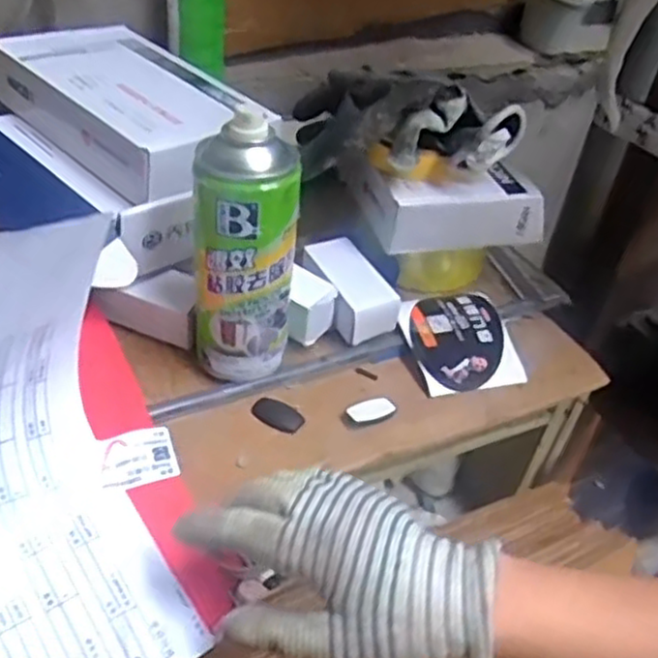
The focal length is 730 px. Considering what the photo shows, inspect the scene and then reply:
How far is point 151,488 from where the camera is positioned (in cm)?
43.2

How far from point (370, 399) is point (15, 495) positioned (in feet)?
0.80

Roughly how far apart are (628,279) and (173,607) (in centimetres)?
49.7

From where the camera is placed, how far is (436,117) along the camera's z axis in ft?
1.73

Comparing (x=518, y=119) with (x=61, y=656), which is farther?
(x=518, y=119)

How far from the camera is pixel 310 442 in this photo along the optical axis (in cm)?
49.1

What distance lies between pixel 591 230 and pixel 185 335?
0.37 m

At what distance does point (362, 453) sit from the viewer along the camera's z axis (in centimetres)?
49.5

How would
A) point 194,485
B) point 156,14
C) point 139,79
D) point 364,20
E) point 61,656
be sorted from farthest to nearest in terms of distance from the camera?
point 364,20 → point 156,14 → point 139,79 → point 194,485 → point 61,656

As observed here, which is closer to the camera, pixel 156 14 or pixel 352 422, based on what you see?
pixel 352 422

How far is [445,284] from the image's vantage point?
0.64 metres

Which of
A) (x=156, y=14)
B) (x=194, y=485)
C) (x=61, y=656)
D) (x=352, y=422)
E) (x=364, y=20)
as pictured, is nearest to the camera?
(x=61, y=656)

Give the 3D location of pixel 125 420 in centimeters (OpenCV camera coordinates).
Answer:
(-13.0, 5.8, 46.4)

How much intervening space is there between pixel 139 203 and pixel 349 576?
0.980ft

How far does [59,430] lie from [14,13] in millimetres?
359

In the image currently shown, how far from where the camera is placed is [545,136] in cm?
94.9

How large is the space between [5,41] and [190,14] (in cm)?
15.1

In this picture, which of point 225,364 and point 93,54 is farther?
point 93,54

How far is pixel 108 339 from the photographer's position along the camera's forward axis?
50.6 centimetres

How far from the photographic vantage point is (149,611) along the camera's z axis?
15.16 inches

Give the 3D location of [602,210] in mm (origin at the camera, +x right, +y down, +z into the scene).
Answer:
(238, -103, 647)

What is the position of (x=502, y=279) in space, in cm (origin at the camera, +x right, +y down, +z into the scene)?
(15.5, -4.4, 66.1)

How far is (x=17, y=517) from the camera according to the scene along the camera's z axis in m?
0.40
